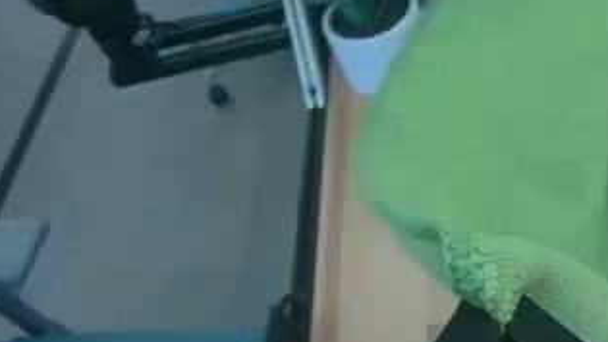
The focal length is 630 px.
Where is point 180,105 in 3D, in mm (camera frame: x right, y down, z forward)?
(-373, -202, 2102)

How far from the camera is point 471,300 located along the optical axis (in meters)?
0.098

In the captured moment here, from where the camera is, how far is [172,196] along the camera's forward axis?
1.855m

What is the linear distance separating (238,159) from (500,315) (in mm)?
1769

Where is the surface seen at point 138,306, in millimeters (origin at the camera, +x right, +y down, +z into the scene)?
(-402, 339, 1647)

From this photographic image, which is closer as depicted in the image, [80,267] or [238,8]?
[238,8]

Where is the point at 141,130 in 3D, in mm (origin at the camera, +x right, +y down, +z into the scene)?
(-488, -122, 2095)

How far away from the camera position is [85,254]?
1842 mm

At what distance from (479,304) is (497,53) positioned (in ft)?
0.244

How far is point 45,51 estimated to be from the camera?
8.636 feet

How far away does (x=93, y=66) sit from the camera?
8.007ft

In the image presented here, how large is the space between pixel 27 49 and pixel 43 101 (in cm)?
39.5

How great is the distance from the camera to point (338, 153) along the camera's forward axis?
0.634 metres

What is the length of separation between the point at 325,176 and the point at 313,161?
0.088 feet

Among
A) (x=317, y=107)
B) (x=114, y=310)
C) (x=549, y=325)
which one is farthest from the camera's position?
(x=114, y=310)

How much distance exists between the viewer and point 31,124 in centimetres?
234.6

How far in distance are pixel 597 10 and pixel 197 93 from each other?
2.003 metres

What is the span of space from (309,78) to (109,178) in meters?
1.445

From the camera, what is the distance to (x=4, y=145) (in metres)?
2.317

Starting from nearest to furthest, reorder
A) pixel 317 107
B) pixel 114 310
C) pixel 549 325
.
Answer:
1. pixel 549 325
2. pixel 317 107
3. pixel 114 310

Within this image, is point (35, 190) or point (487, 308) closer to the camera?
point (487, 308)

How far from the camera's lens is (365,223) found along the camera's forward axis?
568 mm

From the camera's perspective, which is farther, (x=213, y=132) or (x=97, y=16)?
(x=213, y=132)
